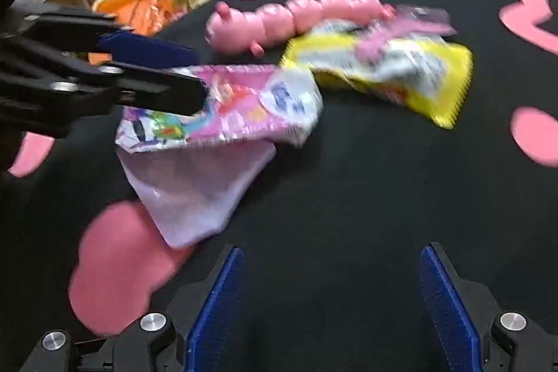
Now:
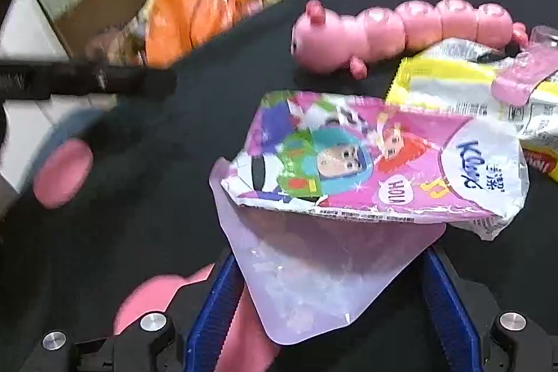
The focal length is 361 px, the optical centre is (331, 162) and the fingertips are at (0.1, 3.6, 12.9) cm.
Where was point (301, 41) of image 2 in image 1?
[214, 32]
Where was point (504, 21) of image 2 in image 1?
[374, 4]
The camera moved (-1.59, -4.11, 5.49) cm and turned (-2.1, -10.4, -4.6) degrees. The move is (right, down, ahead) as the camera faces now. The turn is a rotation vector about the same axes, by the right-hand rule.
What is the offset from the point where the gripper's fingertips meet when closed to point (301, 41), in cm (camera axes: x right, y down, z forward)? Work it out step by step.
Match in image 1: (214, 32)
Lens distortion: too large to triangulate
Depth by eye ≈ 18.7 cm
Right of the camera ≈ -1.6 cm
Down from the camera ≈ -6.5 cm
From the fingertips = (right, down, depth) - fingertips = (-1.6, -6.5, 18.7) - (0.1, 3.6, 12.9) = (-1.7, -10.1, 5.8) cm
Would the fingertips close on that exact spot? no
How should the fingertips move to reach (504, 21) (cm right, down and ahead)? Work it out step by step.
Match in image 1: (374, 4)
Lens distortion: too large to triangulate
Depth by eye ≈ 18.6 cm
Right of the camera ≈ 10.4 cm
Down from the camera ≈ -8.4 cm
From the fingertips = (right, down, depth) - fingertips = (10.4, -8.4, 18.6) - (0.1, 3.6, 12.9) = (10.3, -12.0, 5.7) cm
Would the fingertips close on that exact spot? no
